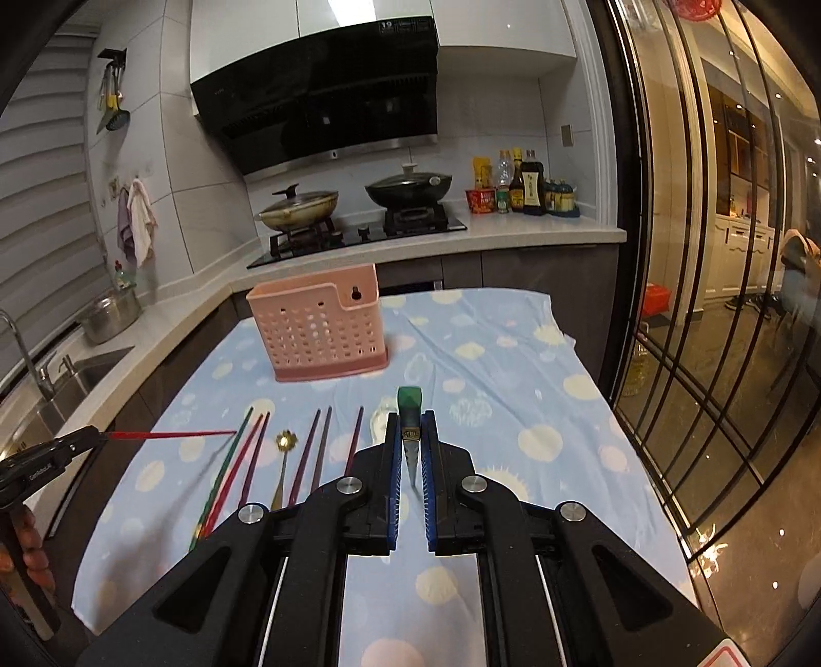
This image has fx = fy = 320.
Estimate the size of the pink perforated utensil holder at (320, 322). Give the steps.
Physical size ≈ 15.9 cm
Edge pixels: (309, 274), (326, 378)
Size in the image = √((326 - 309)² + (378 - 274)²) = 105 px
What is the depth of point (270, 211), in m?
0.987
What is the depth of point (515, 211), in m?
1.198
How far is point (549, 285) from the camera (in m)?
0.958
